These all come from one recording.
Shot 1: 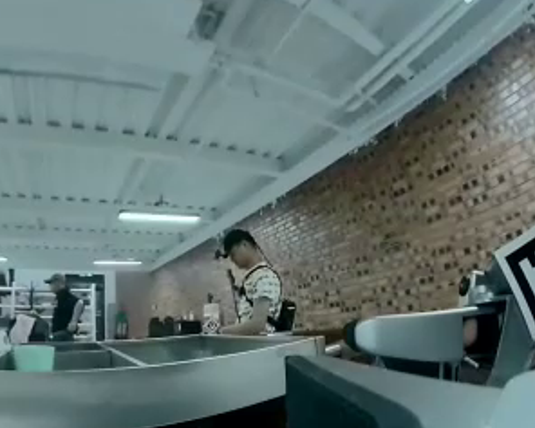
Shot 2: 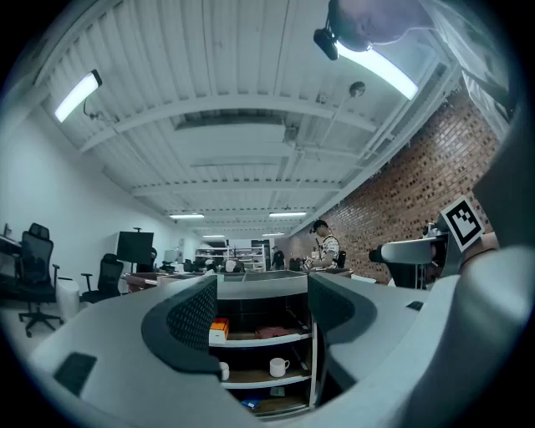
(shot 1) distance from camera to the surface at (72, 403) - 0.21 m.
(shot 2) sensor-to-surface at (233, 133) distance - 1.38 m.
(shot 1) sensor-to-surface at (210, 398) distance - 0.33 m.
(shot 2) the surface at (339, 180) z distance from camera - 3.14 m.
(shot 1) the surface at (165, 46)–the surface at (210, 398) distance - 1.71 m.
